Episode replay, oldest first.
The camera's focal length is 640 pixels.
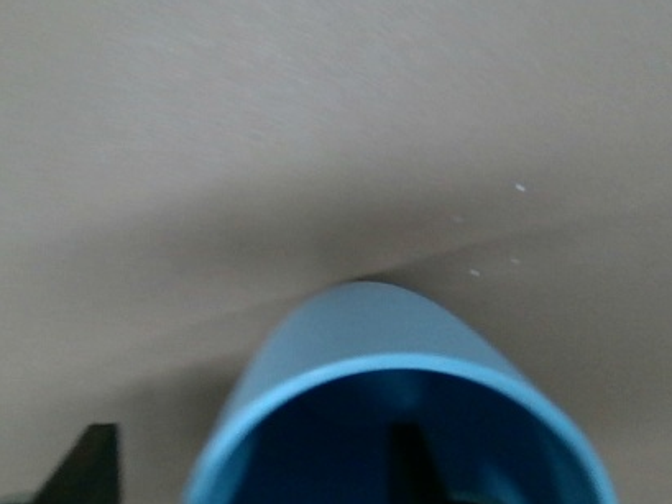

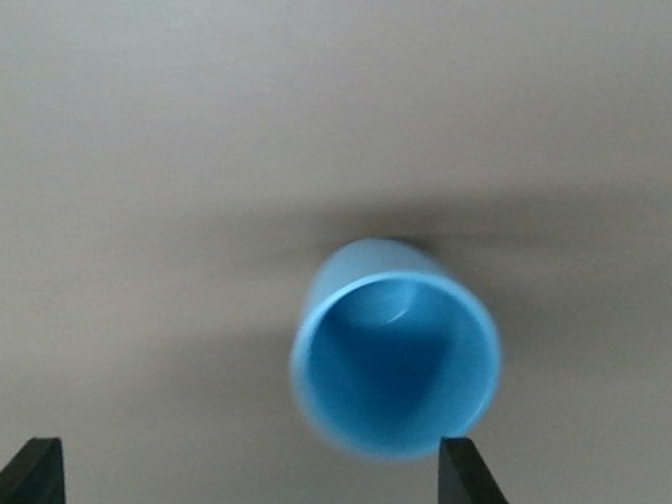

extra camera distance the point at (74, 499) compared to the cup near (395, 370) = 6.2 centimeters
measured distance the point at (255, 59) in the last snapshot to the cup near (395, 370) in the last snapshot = 16.7 centimeters
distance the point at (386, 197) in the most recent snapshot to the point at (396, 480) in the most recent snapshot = 16.8 centimeters
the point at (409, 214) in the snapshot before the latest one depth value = 21.1 centimeters
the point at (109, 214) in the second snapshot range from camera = 32.7 centimeters
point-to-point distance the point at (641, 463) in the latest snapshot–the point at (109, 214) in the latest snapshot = 33.0 centimeters
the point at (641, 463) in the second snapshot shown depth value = 38.2 centimeters
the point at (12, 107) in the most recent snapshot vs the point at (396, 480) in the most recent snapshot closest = the point at (12, 107) in the most recent snapshot
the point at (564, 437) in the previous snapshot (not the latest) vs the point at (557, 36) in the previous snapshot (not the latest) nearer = the point at (564, 437) in the previous snapshot (not the latest)
